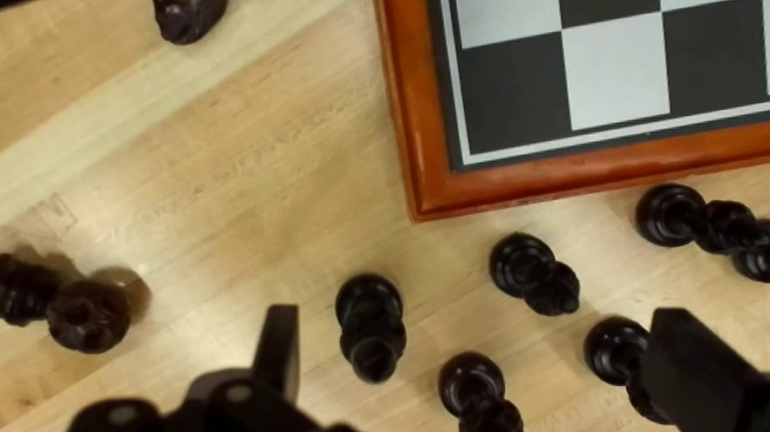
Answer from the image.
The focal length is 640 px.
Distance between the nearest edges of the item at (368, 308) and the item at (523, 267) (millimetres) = 41 mm
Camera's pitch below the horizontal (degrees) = 82 deg
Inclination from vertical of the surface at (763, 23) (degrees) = 89 deg
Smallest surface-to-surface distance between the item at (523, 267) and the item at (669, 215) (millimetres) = 40 mm
